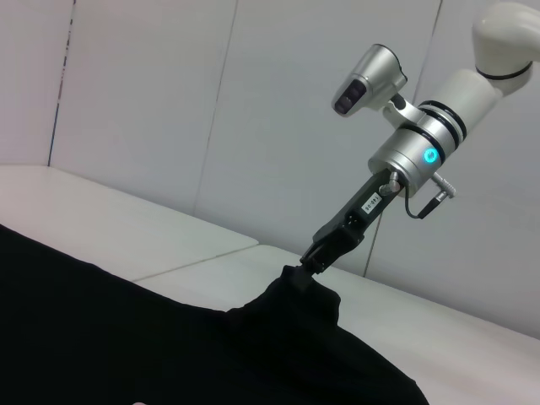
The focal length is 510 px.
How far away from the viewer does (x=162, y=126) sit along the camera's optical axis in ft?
3.291

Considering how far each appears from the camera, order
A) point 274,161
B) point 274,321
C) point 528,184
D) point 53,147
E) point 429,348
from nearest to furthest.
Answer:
point 274,321 → point 429,348 → point 528,184 → point 274,161 → point 53,147

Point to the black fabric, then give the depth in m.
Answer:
(295, 299), 0.487 m

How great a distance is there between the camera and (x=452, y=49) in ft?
2.560

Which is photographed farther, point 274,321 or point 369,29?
point 369,29

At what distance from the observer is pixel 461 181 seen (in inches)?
31.25

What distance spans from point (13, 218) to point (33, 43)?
0.434 meters

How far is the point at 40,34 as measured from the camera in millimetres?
1010

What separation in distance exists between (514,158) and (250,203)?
43.9 centimetres

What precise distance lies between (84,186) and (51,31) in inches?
12.26

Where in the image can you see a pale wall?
[169, 101]

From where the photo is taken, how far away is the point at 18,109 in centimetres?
102.5

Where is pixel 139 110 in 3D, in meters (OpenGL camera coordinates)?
(-0.246, 0.188, -1.019)

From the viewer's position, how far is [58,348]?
1.424ft

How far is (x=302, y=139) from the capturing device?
0.891 metres

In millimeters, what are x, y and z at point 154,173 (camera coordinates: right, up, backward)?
(-217, 63, -1023)

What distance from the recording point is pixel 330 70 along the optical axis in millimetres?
859

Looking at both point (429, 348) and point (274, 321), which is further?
point (429, 348)

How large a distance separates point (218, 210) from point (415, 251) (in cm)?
36.6
